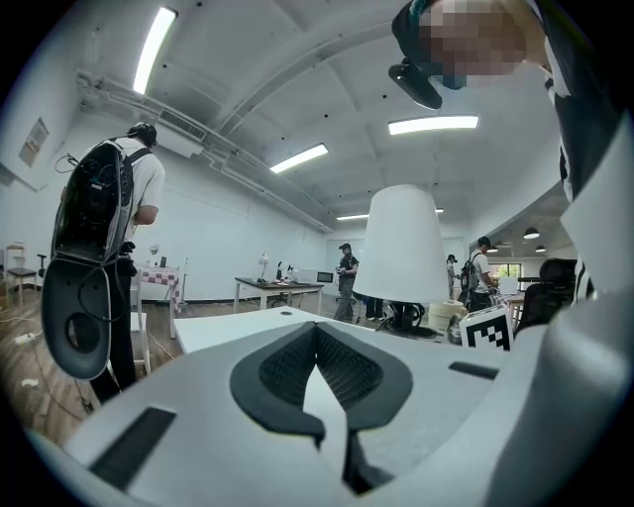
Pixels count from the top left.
Input: Which one is more distant from the lens: the lamp shade located at (402,244) or the spot at (226,156)? Reply in plain English.
Output: Between the lamp shade located at (402,244) and the spot at (226,156), the one lying at greater depth is the spot at (226,156).
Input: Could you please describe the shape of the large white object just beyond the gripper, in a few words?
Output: A tapered cylinder, narrower at the top
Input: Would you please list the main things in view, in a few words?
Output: Gripper, lamp, people, tables, ceiling lights, black chair, black-and-white marker
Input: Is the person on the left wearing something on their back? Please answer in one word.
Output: Yes
